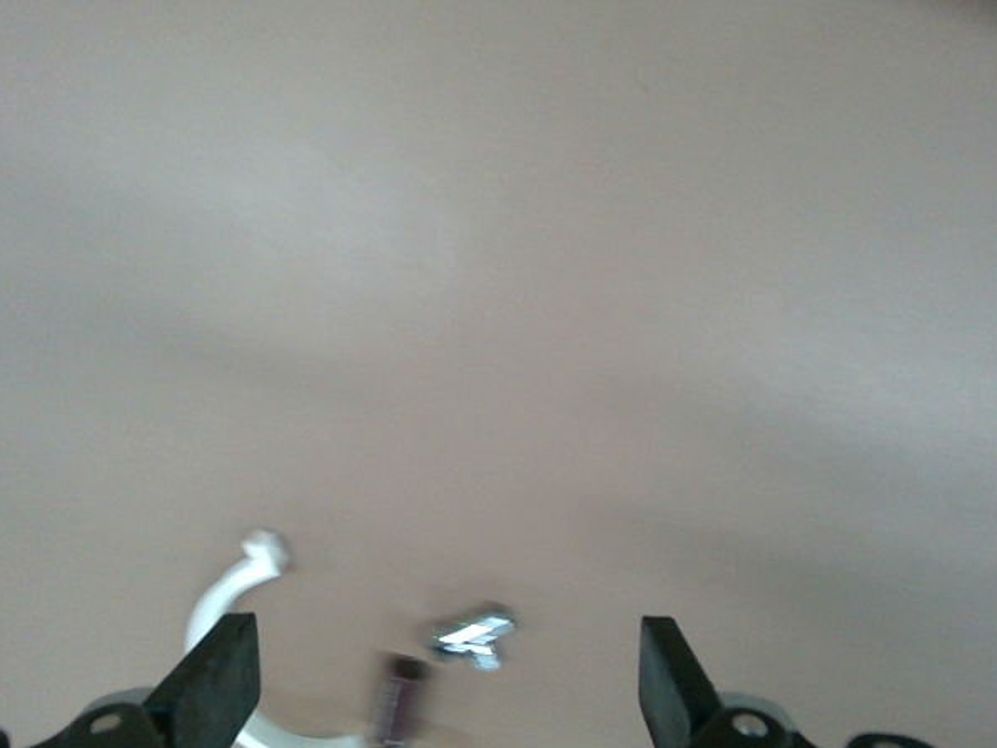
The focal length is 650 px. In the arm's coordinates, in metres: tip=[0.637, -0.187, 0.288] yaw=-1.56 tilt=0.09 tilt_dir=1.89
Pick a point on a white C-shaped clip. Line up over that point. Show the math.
White C-shaped clip: pixel (271, 742)
Spot straight below the gripper: (510, 448)
Error right in the picture ≈ -0.184 m
Error up in the picture ≈ -0.227 m
Picture right, in the arm's axes = (cos(yaw), sin(yaw)) = (cos(-1.56), sin(-1.56)) = (0.011, -1.000)
Picture up, in the arm's axes = (-sin(yaw), cos(yaw)) = (1.000, 0.011)
Move = error right × picture right + error up × picture up = -0.184 × (0.011, -1.000) + (-0.227) × (1.000, 0.011) = (-0.229, 0.182) m
Target = tip + move = (0.637, -0.187) + (-0.229, 0.182) = (0.408, -0.005) m
Length of the move = √((-0.229)² + 0.182²) = 0.293 m
Lined up already (within 0.02 m)? 0.293 ≥ 0.02, so no
